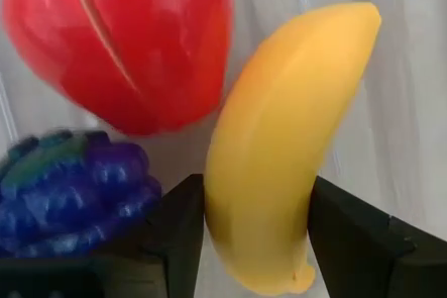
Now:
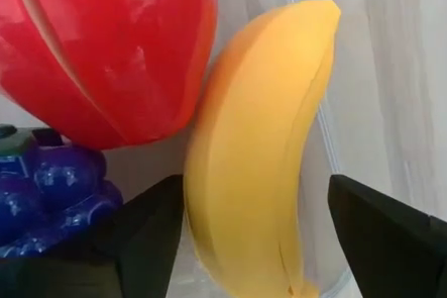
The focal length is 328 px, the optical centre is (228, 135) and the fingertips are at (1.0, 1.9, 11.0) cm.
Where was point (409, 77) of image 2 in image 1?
[395, 77]
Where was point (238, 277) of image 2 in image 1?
[248, 263]
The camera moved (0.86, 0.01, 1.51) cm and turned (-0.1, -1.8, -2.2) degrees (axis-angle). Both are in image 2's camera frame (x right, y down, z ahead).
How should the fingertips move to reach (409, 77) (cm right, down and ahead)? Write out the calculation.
In image 1: (395, 77)
Lens distortion: small
Without the rotation = (395, 77) rotated by (0.1, 1.8, 2.2) degrees = (410, 82)
Disparity in y = 82 - 77 = 5 px, too small to triangulate
Depth by eye: about 13.0 cm
Right of the camera = (x - centre x) * depth / focal length = (409 - 228) * 13.0 / 328 = 7.2 cm
Down from the camera = (y - centre y) * depth / focal length = (77 - 135) * 13.0 / 328 = -2.3 cm
Offset = (right, down, depth) - fingertips = (7.2, -2.3, 13.0) - (1.0, 1.9, 11.0) = (6.2, -4.2, 2.0) cm
Is that point where the fingertips would close? no
